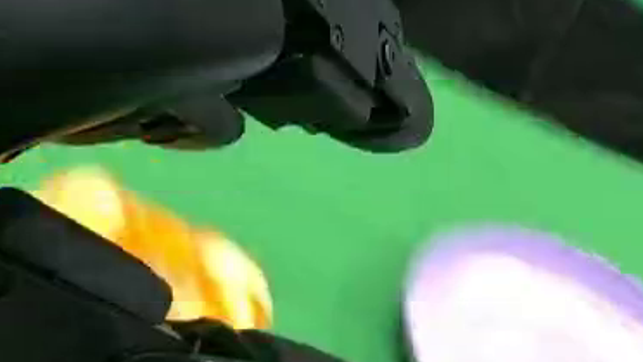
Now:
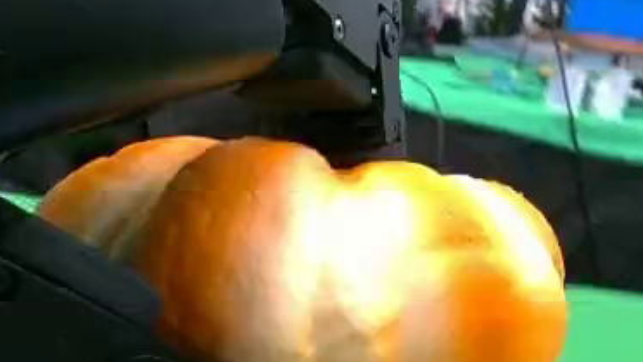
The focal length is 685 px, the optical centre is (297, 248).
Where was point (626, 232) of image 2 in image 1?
out of view
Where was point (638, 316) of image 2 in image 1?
out of view
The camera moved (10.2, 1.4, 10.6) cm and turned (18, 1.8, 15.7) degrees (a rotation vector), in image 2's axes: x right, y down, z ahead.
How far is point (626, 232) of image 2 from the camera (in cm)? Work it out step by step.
In image 1: out of view, so can't triangulate
Depth by eye ≈ 98.9 cm
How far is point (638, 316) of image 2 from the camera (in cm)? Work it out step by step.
In image 1: out of view, so can't triangulate
Depth by eye ≈ 47.1 cm
